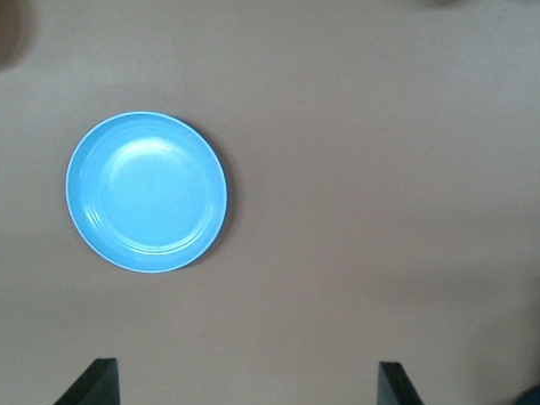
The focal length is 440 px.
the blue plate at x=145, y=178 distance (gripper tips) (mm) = 433
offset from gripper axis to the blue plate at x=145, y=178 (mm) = 156 to the left and 56 up
